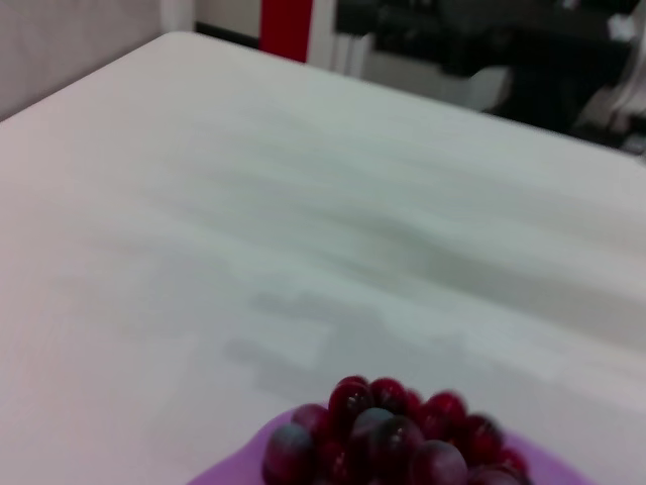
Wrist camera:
which nearer the surface at (185, 94) vs the surface at (516, 381) - The surface at (516, 381).
the surface at (47, 29) camera range - 20.9 in.
the surface at (583, 230) camera depth - 19.4 in.
depth offset the surface at (352, 139) relative to the surface at (128, 193) - 4.0 in.
